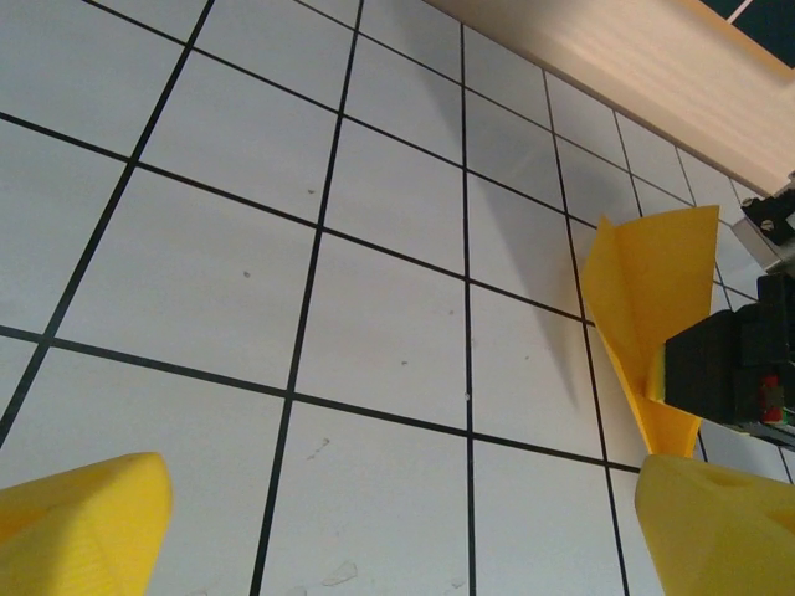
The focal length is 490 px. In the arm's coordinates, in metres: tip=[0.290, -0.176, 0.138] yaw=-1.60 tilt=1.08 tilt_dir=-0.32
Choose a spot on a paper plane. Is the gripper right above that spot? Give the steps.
Paper plane: at (640, 298)
Spot straight below the gripper: (242, 539)
Gap right in the image ≈ 0.237 m
Gap up in the image ≈ 0.157 m
Image right, in the arm's axes = (cos(yaw), sin(yaw)) = (cos(-1.60), sin(-1.60)) = (-0.029, -1.000)
Image up, in the arm's axes = (-sin(yaw), cos(yaw)) = (1.000, -0.029)
Move = gap right · image right + gap up · image up = 0.237 · (-0.029, -1.000) + 0.157 · (1.000, -0.029) = (0.150, -0.242) m
Target = tip + move = (0.290, -0.176) + (0.150, -0.242) = (0.440, -0.418) m
Length of the move = √(0.150² + (-0.242)²) = 0.285 m
Lined up (within 0.02 m)? 0.285 ≥ 0.02, so no
